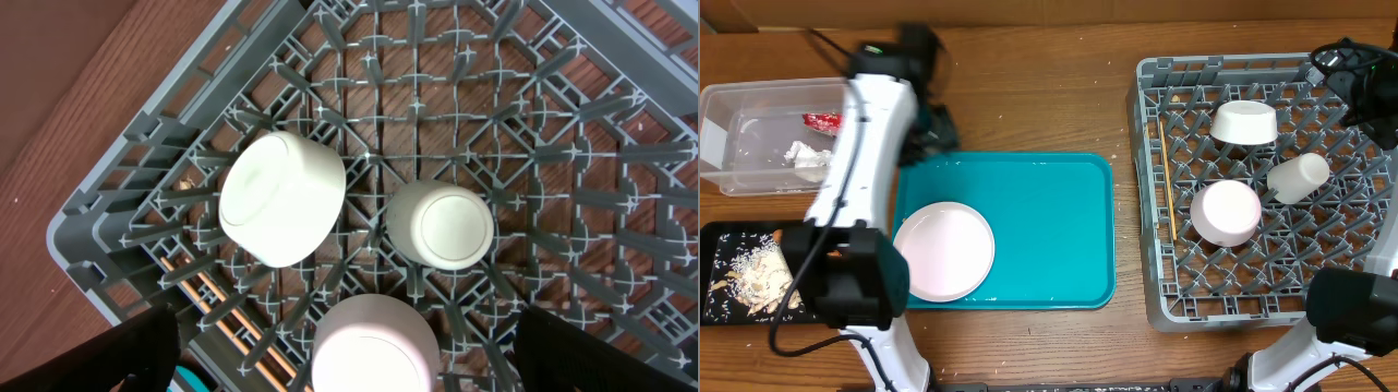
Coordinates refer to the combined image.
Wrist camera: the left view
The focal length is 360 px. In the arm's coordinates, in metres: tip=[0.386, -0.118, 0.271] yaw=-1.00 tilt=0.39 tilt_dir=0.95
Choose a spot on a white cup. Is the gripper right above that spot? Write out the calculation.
White cup: at (442, 228)
Spot straight below the gripper: (385, 215)
Error right in the picture: about 0.043 m
Error up in the picture: about 0.002 m
Picture right, in the arm's axes = (cos(yaw), sin(yaw)) = (cos(-1.00), sin(-1.00)) = (0.540, -0.841)
Picture up, in the arm's axes = (-sin(yaw), cos(yaw)) = (0.841, 0.540)
Move = error right * picture right + error up * picture up = 0.043 * (0.540, -0.841) + 0.002 * (0.841, 0.540) = (0.025, -0.035) m
Target = tip + move = (0.386, -0.118) + (0.025, -0.035) = (0.411, -0.153) m
Length of the move = sqrt(0.025^2 + (-0.035)^2) = 0.043 m
Lined up (within 0.02 m)? 0.043 >= 0.02, so no
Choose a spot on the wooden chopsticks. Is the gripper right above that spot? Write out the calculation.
Wooden chopsticks: at (241, 319)
Spot straight below the gripper: (385, 215)
Error right in the picture: about -0.152 m
Error up in the picture: about -0.121 m
Picture right, in the arm's axes = (cos(yaw), sin(yaw)) = (cos(-1.00), sin(-1.00)) = (0.540, -0.841)
Picture up, in the arm's axes = (-sin(yaw), cos(yaw)) = (0.841, 0.540)
Move = error right * picture right + error up * picture up = -0.152 * (0.540, -0.841) + (-0.121) * (0.841, 0.540) = (-0.184, 0.062) m
Target = tip + move = (0.386, -0.118) + (-0.184, 0.062) = (0.202, -0.056) m
Length of the move = sqrt((-0.184)^2 + 0.062^2) = 0.194 m
Lined up (within 0.02 m)? 0.194 >= 0.02, so no
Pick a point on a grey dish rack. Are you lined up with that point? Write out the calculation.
Grey dish rack: at (99, 219)
Spot straight below the gripper: (385, 215)
Error right in the picture: about -0.288 m
Error up in the picture: about -0.011 m
Picture right, in the arm's axes = (cos(yaw), sin(yaw)) = (cos(-1.00), sin(-1.00)) = (0.540, -0.841)
Picture up, in the arm's axes = (-sin(yaw), cos(yaw)) = (0.841, 0.540)
Move = error right * picture right + error up * picture up = -0.288 * (0.540, -0.841) + (-0.011) * (0.841, 0.540) = (-0.165, 0.236) m
Target = tip + move = (0.386, -0.118) + (-0.165, 0.236) = (0.221, 0.118) m
Length of the move = sqrt((-0.165)^2 + 0.236^2) = 0.288 m
Lined up (within 0.02 m)? 0.288 >= 0.02, so no
